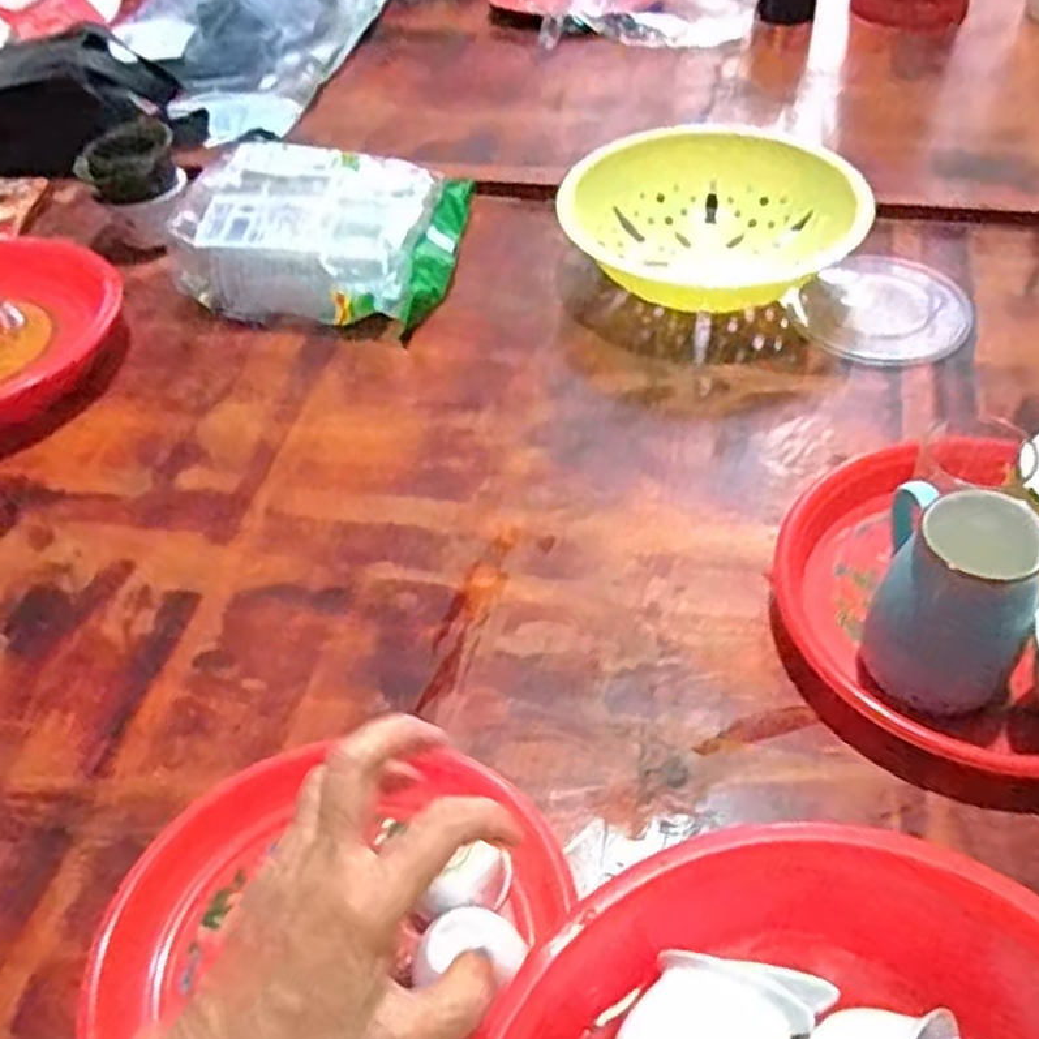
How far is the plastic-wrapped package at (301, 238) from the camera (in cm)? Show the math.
Endpoints: (169, 220), (457, 257)
True size ≈ 25.1 cm
Apparent size = √((457 − 169)² + (257 − 220)²) = 290 px
Focal length ≈ 960 px
Distance = focal length × true size / apparent size = 960 × 25.1 / 290 = 83.1 cm
